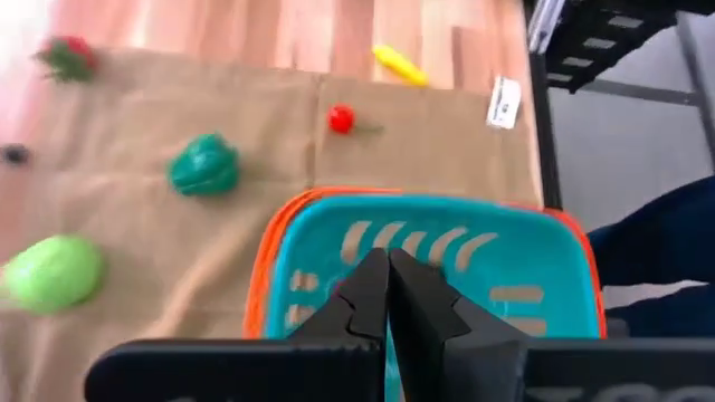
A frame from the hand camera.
Question: i need the depth for the surface at (385, 151)
Reply in plain English.
Answer: I'd estimate 13.8 inches.

Question: Seen from the camera, which is farther off, the surface at (247, 57) or the surface at (110, 238)? Reply in plain English.
Answer: It would be the surface at (247, 57).

Question: How far is the surface at (631, 99) from where the picture was taken? Reply in plain English.
Answer: 63.5 inches.

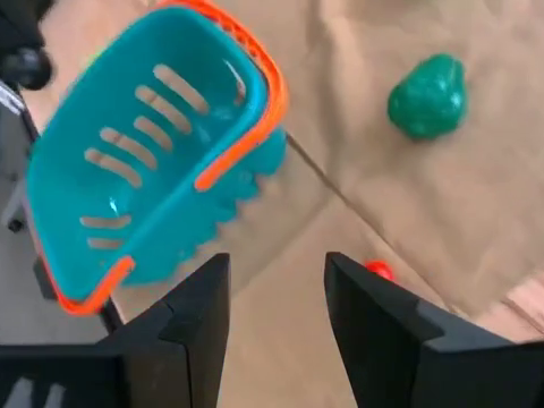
Question: i need the depth for the surface at (512, 374)
Reply in plain English.
Answer: I'd estimate 1.7 inches.

Question: Seen from the camera, which is farther off, the surface at (263, 87) or the surface at (135, 145)? Reply in plain English.
Answer: It would be the surface at (135, 145).

Question: How far is the surface at (139, 356) from where the picture was taken? Reply in plain English.
Answer: 1.6 inches.

